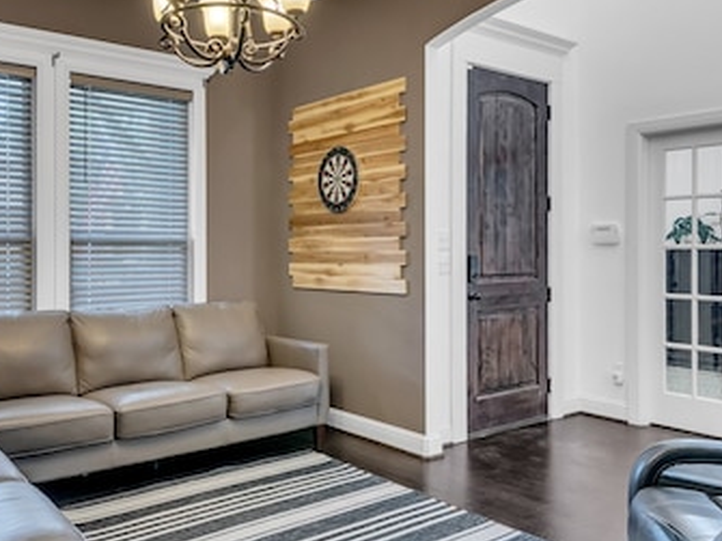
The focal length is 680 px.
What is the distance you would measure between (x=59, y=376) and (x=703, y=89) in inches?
174

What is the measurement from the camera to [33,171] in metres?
4.10

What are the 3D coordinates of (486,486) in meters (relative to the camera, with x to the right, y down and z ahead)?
(0.67, 1.17, 3.66)

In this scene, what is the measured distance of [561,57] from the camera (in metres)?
5.38

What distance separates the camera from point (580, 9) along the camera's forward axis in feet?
17.6

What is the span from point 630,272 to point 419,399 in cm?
193

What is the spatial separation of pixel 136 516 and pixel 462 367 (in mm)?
2311

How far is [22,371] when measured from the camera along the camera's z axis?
3.54 meters

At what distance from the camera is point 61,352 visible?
3722 mm

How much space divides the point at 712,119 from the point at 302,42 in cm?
281

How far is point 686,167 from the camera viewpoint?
4.91 m

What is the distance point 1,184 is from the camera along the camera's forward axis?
400cm

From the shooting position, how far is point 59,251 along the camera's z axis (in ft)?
13.6

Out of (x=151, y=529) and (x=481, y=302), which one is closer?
(x=151, y=529)

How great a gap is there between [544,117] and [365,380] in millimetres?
2394

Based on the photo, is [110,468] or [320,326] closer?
[110,468]

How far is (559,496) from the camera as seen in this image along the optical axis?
3.51m

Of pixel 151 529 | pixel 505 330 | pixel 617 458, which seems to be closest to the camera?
pixel 151 529

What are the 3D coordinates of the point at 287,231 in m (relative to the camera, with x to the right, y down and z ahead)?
(-0.57, -0.28, 5.16)

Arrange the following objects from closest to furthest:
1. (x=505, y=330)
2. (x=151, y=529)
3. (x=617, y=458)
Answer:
(x=151, y=529) < (x=617, y=458) < (x=505, y=330)

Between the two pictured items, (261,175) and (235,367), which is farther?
(261,175)

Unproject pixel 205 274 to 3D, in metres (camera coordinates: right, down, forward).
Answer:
(-1.12, 0.04, 4.83)

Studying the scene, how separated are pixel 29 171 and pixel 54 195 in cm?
20
